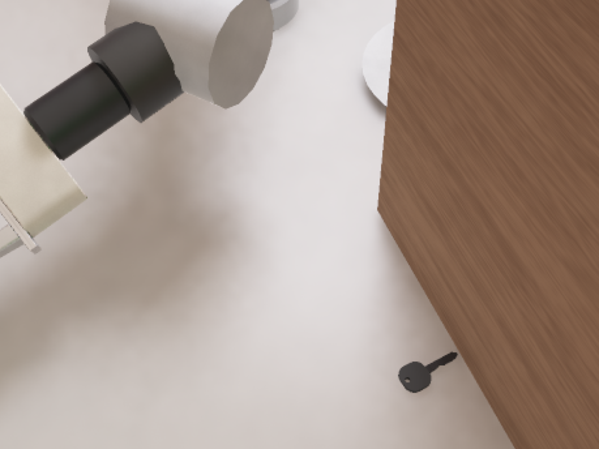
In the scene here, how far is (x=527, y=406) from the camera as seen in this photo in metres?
0.502

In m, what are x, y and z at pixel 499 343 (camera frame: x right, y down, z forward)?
(0.129, 0.077, 0.516)

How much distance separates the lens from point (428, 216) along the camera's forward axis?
1.857 feet

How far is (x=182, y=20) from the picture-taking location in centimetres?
54.2

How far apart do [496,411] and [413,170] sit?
0.179 m

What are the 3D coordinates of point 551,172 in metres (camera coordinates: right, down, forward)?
(0.125, -0.026, 0.393)

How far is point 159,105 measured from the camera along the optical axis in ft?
1.873

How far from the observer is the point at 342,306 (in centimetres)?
61.6

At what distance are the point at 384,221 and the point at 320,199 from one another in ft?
0.195

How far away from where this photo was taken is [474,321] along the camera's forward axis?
21.42 inches

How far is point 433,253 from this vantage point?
0.579m

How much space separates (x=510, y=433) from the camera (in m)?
0.542

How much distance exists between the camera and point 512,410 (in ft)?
1.732

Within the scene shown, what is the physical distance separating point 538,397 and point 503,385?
47 mm

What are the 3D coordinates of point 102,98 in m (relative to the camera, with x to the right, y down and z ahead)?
(-0.138, -0.088, 0.549)
